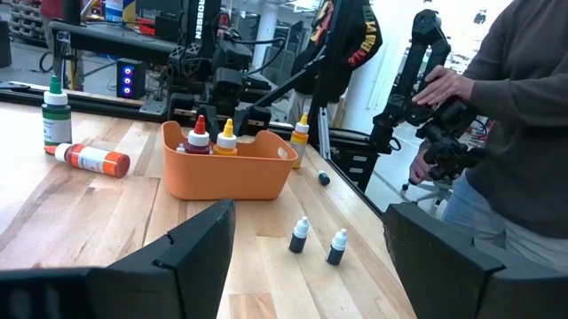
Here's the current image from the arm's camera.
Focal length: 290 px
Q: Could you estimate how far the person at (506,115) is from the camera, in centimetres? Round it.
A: Approximately 51 centimetres.
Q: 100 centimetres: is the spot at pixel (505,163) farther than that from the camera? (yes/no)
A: No
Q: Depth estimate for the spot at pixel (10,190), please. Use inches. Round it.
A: I'd say 14 inches.
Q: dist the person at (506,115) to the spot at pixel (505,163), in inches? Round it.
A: ~6 inches
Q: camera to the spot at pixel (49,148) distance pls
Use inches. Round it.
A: 18 inches or so.
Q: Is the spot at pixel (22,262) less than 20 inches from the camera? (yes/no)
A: Yes
